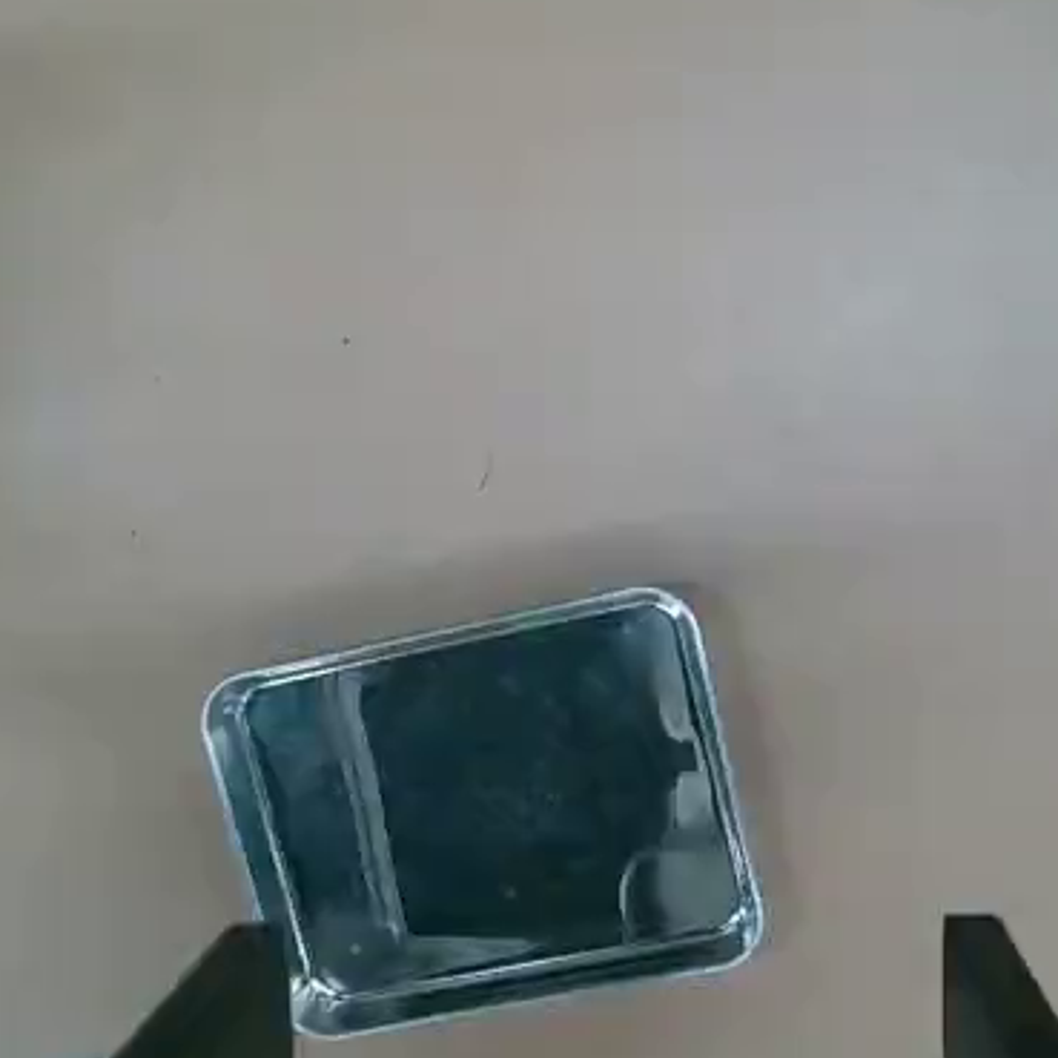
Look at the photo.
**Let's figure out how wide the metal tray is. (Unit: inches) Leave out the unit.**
10.4

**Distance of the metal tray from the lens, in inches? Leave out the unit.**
23.1

